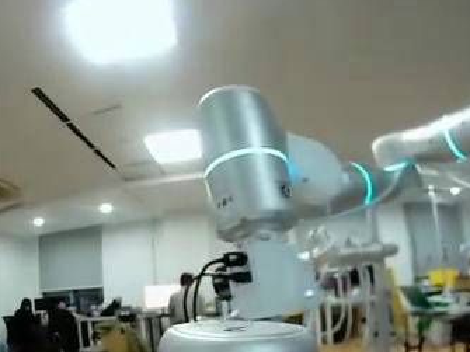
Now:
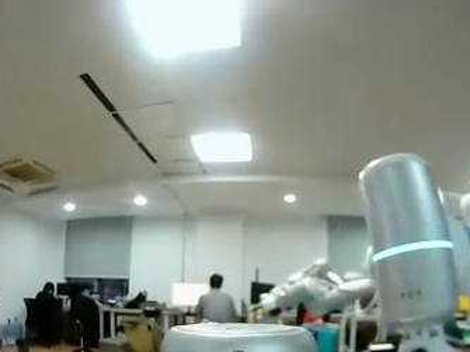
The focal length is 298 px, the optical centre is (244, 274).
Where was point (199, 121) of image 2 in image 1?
[149, 122]
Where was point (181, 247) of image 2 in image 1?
[151, 251]
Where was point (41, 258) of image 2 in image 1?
[16, 275]
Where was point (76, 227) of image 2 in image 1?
[48, 242]
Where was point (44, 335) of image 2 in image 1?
[25, 351]
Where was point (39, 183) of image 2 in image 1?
[7, 200]
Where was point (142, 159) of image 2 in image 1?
[101, 166]
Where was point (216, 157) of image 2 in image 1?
[171, 157]
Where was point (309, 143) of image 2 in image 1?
hidden
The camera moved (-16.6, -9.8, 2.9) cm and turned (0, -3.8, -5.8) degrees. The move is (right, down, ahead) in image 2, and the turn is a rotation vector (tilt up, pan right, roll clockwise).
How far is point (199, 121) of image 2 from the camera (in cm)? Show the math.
Same point in image 1: (149, 122)
Lens distortion: too large to triangulate
Depth: about 247.5 cm
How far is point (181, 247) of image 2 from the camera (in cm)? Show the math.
Same point in image 1: (151, 251)
Lens distortion: small
Corrected for the turn = (151, 251) rotated by (0, 3.8, 5.8) degrees = (175, 243)
Disparity in x = 175 - 181 = -6 px, too small to triangulate
Depth: about 493.6 cm
